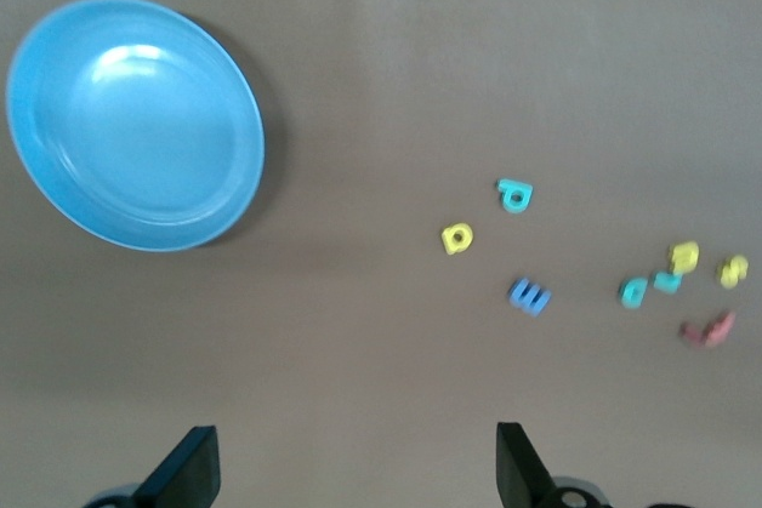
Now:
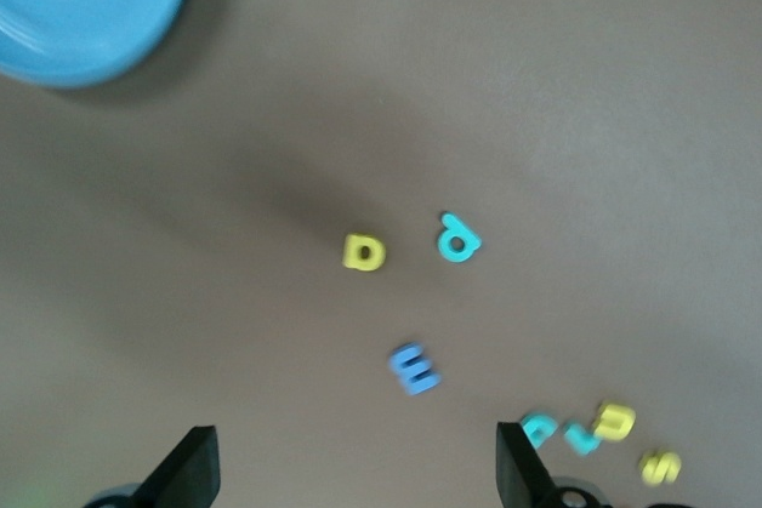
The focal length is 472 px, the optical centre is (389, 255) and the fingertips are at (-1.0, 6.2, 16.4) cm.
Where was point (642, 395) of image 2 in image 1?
[694, 227]
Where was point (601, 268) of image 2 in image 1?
[621, 158]
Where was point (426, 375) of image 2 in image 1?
[539, 296]
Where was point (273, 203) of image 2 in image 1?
[380, 237]
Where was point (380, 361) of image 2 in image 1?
[503, 304]
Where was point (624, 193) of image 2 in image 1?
[610, 101]
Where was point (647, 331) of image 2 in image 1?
[674, 183]
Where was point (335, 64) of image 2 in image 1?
[377, 126]
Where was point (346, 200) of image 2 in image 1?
[428, 209]
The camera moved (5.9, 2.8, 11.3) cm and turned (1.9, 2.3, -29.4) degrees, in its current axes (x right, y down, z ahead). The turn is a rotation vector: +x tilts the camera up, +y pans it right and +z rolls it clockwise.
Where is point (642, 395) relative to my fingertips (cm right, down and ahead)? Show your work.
In image 1: (694, 227)
Lens distortion: small
With the camera's turn undone = (694, 227) rotated by (-1.9, -2.3, 29.4) degrees = (641, 388)
Shift in y = 388 - 395 = -7 px, too small to triangulate
Depth by eye ≈ 34.2 cm
Right of the camera ≈ 18.5 cm
Down from the camera ≈ 10.3 cm
Offset = (right, down, depth) - fingertips = (18.5, 10.3, 34.2) - (-1.0, 6.2, 16.4) = (19.5, 4.1, 17.8) cm
Is that point where the fingertips would close? no
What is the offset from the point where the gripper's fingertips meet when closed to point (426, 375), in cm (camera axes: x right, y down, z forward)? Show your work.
In image 1: (539, 296)
Lens distortion: small
With the camera's turn undone = (539, 296) rotated by (-1.9, -2.3, 29.4) degrees = (477, 374)
Shift in x = 477 - 426 = 51 px
Pixels from centre = 477 - 389 = 88 px
Depth = (focal length * move right - pixels from centre * move ahead) / shift = (472 * 5.9 - 88 * 11.3) / 51 = (2784.8 - 994.4) / 51 = 1790.4 / 51 = 35.1 cm
Right of the camera = (x - centre x) * depth / focal length = (426 - 389) * 35.1 / 472 = 2.8 cm
Down from the camera = (y - centre y) * depth / focal length = (375 - 255) * 35.1 / 472 = 8.9 cm
Offset = (right, down, depth) - fingertips = (2.8, 8.9, 35.1) - (-1.0, 6.2, 16.4) = (3.8, 2.7, 18.7) cm
Is that point where the fingertips would close? no
